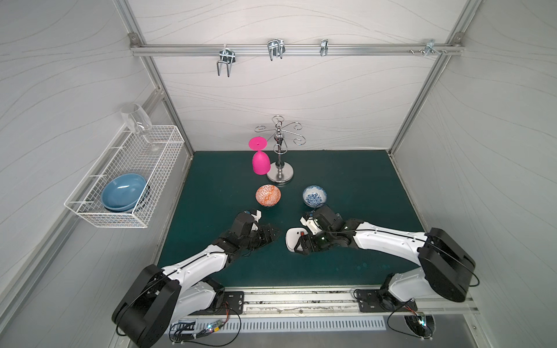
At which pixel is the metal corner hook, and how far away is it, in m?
(430, 47), 0.777 m
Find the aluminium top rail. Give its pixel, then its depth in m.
(137, 49), 0.776 m
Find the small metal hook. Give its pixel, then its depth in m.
(324, 48), 0.797 m
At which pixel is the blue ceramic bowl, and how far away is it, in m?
(121, 192), 0.626 m
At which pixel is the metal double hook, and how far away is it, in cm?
(227, 56), 79.5 cm
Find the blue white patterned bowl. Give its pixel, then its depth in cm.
(313, 196), 102.4 cm
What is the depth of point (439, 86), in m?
0.91
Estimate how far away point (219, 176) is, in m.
1.11
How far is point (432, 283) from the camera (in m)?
0.46
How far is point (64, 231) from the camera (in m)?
0.52
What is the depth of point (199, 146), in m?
1.21
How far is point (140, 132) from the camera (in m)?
0.75
